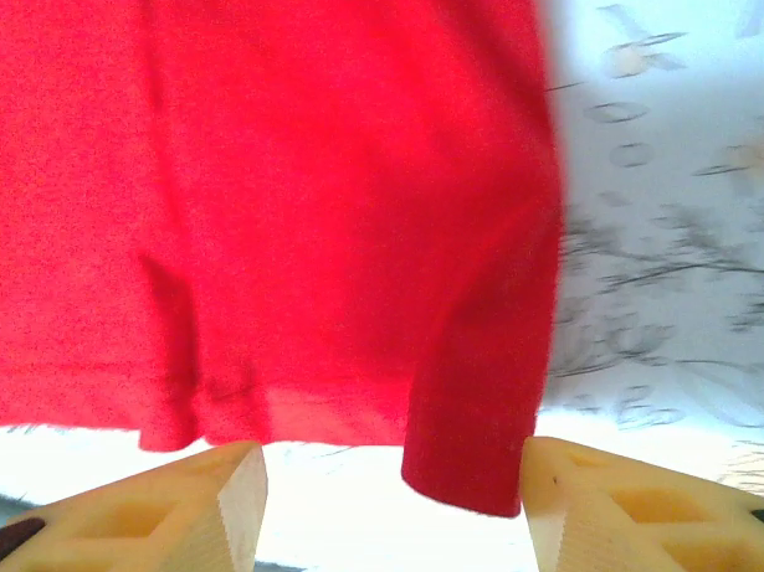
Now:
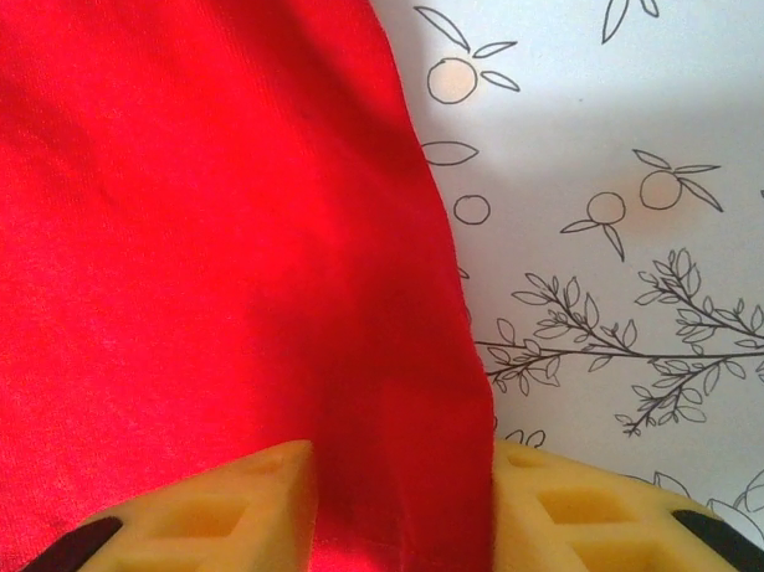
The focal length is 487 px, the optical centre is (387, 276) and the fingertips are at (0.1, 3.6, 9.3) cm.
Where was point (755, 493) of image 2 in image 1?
out of view
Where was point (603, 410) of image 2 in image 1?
[720, 311]
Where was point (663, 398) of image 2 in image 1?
out of view
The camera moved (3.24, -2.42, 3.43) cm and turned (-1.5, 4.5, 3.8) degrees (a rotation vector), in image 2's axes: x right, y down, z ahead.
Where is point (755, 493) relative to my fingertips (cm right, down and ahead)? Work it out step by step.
Same point in image 1: out of view, so can't triangulate
Depth ≈ 8.7 cm
Right of the camera = (x − centre x) × depth / focal length = (755 − 387) × 8.7 / 487 = 6.6 cm
Down from the camera = (y − centre y) × depth / focal length = (493 − 276) × 8.7 / 487 = 3.9 cm
From the fingertips = (right, down, depth) − fingertips = (6.6, 3.9, 8.7) − (0.1, 3.6, 9.3) = (6.5, 0.3, -0.6) cm
Between the fingers? no
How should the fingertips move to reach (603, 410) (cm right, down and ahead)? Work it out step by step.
Same point in image 1: (720, 311)
Lens distortion: small
Without the rotation = (720, 311) rotated by (1.5, -4.5, -3.8) degrees = (667, 277)
Parallax in y = 277 − 410 = -133 px
Pixels from centre = 277 − 276 = 1 px
Depth = (focal length × move down − pixels from centre × move ahead) / parallax = (487 × (-2.42) − 1 × 3.43) / (-133) = (-1178.54 − 3.43) / (-133) = -1181.97 / (-133) = 8.9 cm
Right of the camera = (x − centre x) × depth / focal length = (603 − 387) × 8.9 / 487 = 3.9 cm
Down from the camera = (y − centre y) × depth / focal length = (410 − 276) × 8.9 / 487 = 2.4 cm
From the fingertips = (right, down, depth) − fingertips = (3.9, 2.4, 8.9) − (0.1, 3.6, 9.3) = (3.8, -1.2, -0.4) cm
Between the fingers? maybe
